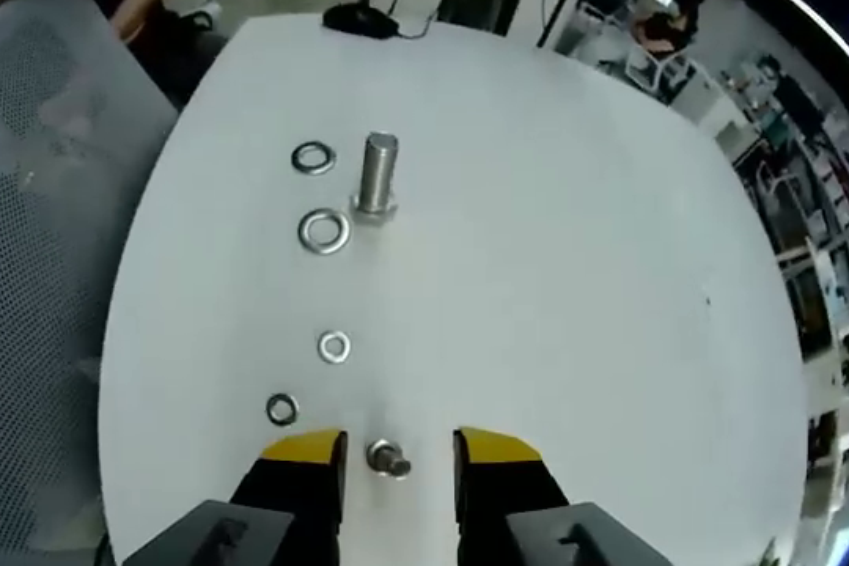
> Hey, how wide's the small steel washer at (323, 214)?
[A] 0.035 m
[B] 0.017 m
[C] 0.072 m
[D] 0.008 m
[A] 0.035 m
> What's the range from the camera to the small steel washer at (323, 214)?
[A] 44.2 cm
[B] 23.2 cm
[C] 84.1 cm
[B] 23.2 cm
